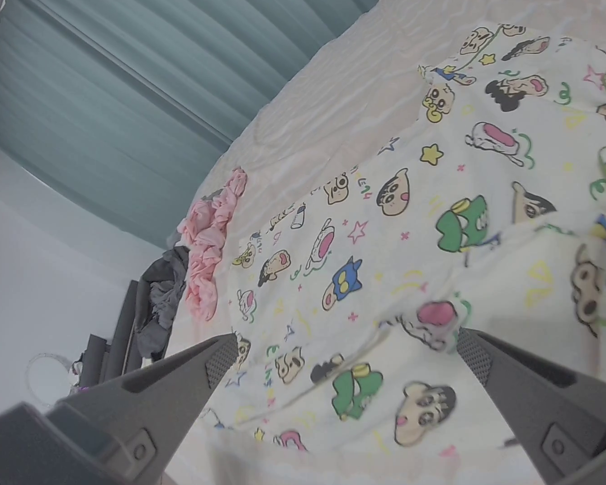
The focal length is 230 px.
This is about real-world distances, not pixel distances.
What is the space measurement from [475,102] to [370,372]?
0.818 ft

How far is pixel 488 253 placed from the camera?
112 millimetres

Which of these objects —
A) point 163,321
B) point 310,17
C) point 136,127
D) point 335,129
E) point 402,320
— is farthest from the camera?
point 136,127

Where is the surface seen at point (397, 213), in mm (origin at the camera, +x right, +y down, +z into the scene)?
(85, -26, 199)

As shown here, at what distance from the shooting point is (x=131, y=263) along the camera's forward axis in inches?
87.30

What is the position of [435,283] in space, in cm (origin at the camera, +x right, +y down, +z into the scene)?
(8.8, 3.0, 14.1)

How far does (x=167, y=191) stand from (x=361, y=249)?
2103mm

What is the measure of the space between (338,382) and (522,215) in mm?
181

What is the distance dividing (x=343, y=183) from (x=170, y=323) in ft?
2.221

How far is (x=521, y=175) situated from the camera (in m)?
0.116

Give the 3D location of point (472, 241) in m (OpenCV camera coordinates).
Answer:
(0.117, 0.001, 0.137)

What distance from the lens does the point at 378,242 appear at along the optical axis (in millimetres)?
202

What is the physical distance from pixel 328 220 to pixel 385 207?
83 mm

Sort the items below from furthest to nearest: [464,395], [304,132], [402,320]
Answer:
[304,132]
[402,320]
[464,395]

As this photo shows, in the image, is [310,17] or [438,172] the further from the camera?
[310,17]

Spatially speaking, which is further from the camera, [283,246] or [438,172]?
[283,246]

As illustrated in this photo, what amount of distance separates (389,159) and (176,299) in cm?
73.5

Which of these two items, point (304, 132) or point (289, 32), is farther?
point (289, 32)

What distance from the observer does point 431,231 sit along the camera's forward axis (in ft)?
0.551

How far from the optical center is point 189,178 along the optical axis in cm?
176.9

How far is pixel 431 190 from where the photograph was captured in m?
0.181

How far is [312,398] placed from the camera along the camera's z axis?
0.596 ft

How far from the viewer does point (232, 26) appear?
0.963 meters
